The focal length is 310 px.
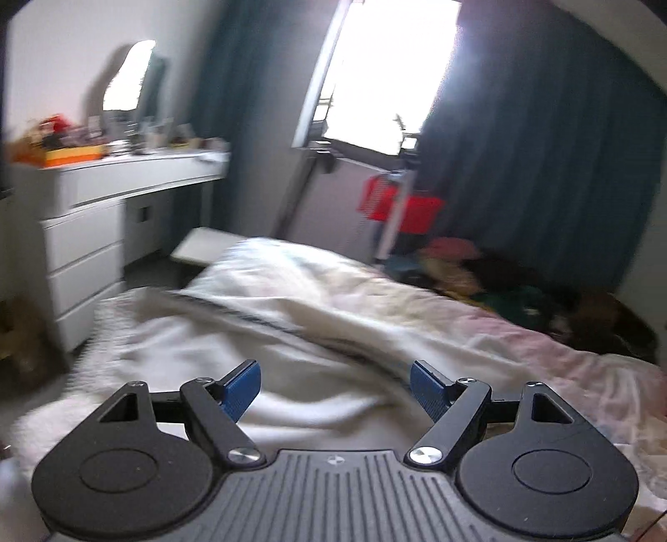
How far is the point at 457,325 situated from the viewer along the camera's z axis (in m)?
0.702

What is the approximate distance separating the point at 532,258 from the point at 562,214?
1.105 feet

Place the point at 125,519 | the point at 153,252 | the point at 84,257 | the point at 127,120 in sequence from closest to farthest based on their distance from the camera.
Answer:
the point at 125,519 → the point at 84,257 → the point at 127,120 → the point at 153,252

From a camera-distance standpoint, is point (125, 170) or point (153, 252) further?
point (153, 252)

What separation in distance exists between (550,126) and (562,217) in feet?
1.778

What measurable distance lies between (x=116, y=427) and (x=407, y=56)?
1983mm

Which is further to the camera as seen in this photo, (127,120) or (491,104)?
(491,104)

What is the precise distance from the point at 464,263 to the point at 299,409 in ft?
4.423

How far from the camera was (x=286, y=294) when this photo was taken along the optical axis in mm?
584

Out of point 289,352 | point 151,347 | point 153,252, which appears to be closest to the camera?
point 151,347

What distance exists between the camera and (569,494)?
0.040 m

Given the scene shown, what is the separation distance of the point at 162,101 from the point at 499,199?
1.870m

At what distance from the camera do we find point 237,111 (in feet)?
4.814

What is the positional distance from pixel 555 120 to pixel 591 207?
56.2 cm

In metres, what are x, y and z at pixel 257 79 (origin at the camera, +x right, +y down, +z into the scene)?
(-0.430, -1.200, 1.387)

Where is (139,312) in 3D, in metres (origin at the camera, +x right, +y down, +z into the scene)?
(-0.270, 0.022, 0.372)

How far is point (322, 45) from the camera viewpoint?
4.457 ft

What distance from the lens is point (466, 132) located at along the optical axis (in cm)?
141.3

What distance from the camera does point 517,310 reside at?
1273mm

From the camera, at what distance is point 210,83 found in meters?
1.353

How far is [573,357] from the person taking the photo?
0.679 m

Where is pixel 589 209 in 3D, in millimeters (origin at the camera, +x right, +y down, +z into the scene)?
(1523, -519, 1356)

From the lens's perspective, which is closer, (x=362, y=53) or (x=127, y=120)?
(x=127, y=120)
